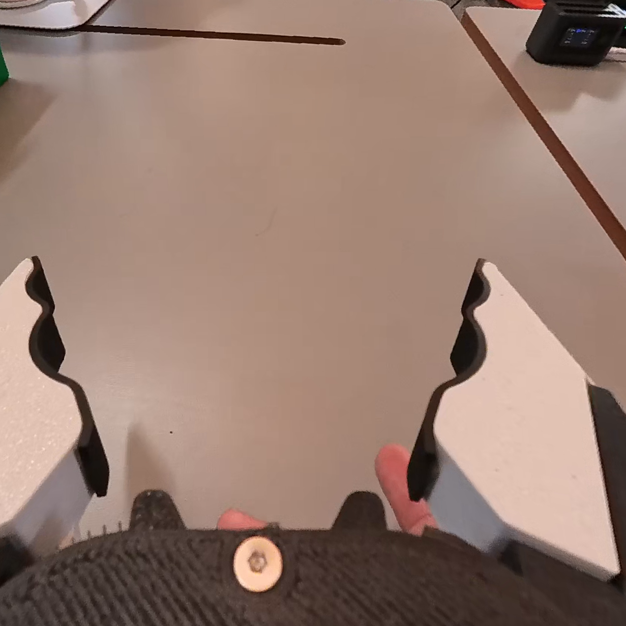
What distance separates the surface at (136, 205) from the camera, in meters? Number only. 0.264
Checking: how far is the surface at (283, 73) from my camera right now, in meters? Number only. 0.398
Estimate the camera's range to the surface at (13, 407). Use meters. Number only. 0.068
